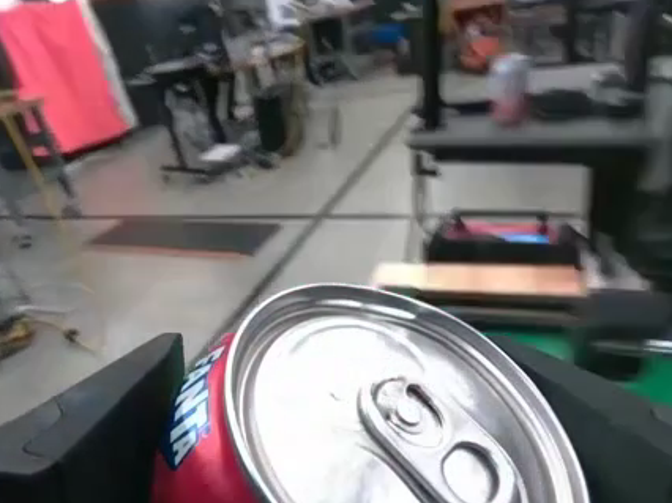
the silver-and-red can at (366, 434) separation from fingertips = 1.2 inches
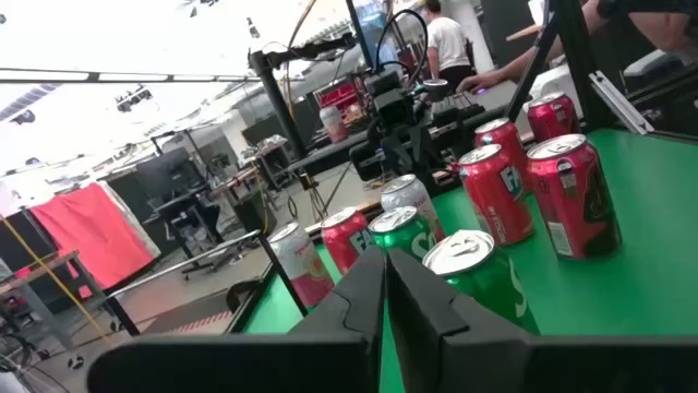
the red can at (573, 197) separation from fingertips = 12.0 inches
